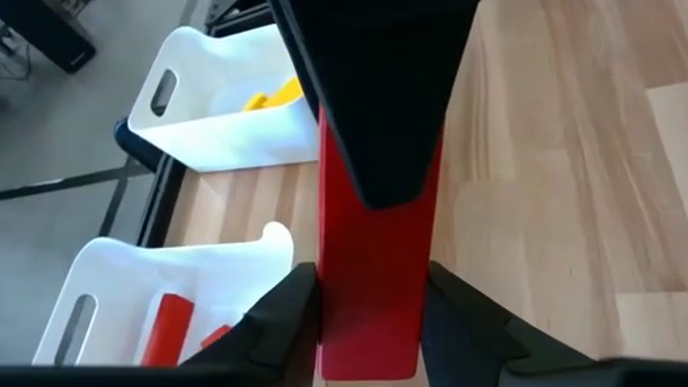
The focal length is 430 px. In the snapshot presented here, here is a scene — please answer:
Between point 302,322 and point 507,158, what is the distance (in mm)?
272

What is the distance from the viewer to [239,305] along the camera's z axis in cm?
33.3

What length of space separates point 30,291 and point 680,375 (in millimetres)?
2404

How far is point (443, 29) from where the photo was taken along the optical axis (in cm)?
6.6

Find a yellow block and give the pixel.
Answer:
[263,100]

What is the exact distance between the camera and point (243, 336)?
0.07m

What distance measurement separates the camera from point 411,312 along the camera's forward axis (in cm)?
9.7

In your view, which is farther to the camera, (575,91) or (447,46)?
(575,91)

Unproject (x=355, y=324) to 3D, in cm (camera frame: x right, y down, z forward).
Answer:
(0.3, 3.0, 9.7)

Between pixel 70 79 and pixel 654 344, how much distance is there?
343.0 centimetres

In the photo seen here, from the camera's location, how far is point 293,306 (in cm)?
7.9

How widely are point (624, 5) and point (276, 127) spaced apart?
286mm

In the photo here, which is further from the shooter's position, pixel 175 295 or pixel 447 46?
pixel 175 295

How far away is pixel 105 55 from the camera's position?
2.81 meters

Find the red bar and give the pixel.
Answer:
[368, 345]

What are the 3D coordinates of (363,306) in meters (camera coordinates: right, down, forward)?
(0.004, 0.026, 0.096)

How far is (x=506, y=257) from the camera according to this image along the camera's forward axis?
0.911 ft

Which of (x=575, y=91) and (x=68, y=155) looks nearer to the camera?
(x=575, y=91)

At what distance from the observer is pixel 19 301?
1882 millimetres
